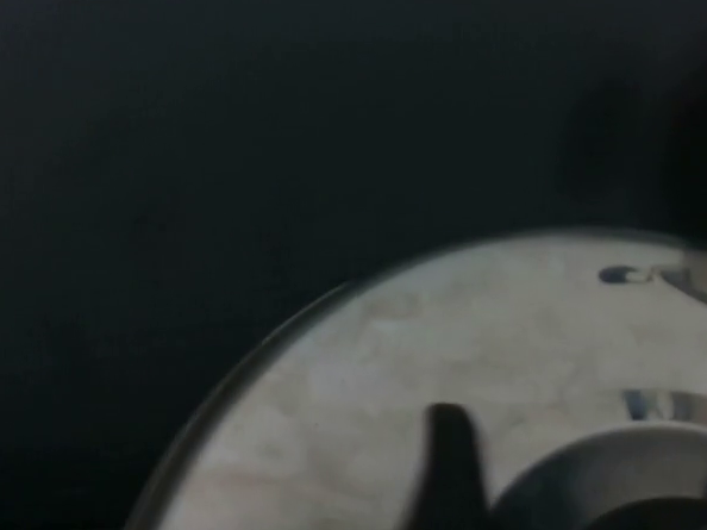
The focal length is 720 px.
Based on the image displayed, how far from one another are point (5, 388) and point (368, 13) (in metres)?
0.18

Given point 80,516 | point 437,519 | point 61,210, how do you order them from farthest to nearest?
point 61,210, point 80,516, point 437,519

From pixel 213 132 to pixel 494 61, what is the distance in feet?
0.34

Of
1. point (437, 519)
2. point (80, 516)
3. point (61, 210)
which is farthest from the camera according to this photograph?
point (61, 210)

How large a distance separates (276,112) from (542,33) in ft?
0.34

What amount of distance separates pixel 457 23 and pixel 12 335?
18.7 centimetres

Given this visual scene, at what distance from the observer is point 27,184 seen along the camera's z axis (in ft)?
0.76

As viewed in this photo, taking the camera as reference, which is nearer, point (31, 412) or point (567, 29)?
point (31, 412)

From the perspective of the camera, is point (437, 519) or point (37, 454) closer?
point (437, 519)

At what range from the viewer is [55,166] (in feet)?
0.78

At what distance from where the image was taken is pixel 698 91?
251 mm

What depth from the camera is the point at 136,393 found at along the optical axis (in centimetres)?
19.3

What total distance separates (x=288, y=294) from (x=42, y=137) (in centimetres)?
10.5

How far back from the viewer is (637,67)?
25.8cm

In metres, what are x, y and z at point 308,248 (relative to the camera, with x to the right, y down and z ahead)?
(-0.014, -0.005, 0.218)

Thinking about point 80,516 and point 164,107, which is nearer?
point 80,516

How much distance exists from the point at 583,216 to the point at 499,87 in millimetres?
60

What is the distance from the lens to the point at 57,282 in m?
0.21

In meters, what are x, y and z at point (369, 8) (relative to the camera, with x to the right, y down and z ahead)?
(0.006, -0.098, 0.277)

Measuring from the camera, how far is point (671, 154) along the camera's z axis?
23.6 cm

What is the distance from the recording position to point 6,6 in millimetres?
280

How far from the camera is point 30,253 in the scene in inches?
8.60

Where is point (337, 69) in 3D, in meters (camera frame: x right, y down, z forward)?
(-0.006, -0.070, 0.260)
